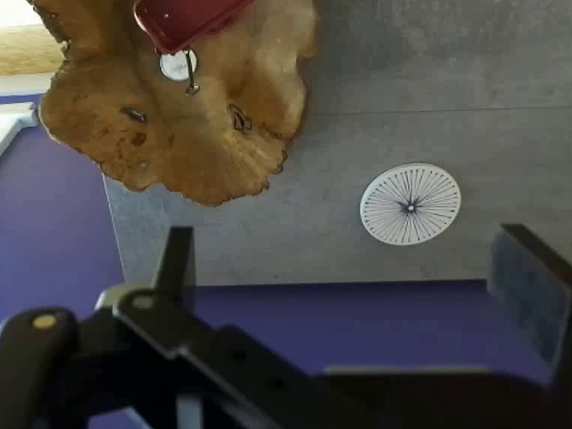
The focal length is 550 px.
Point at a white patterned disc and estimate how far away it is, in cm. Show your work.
Location: (412, 195)
Edge pixels: (364, 226), (456, 181)
Span in the image = √((456 − 364)² + (226 − 181)²) = 102 px
Actual span ≈ 10.5 cm
Distance = focal length × actual span / span in the image = 550 × 10.5 / 102 = 56.6 cm
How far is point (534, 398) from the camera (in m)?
0.09
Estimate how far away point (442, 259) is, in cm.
63.6
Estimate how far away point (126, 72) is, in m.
0.49
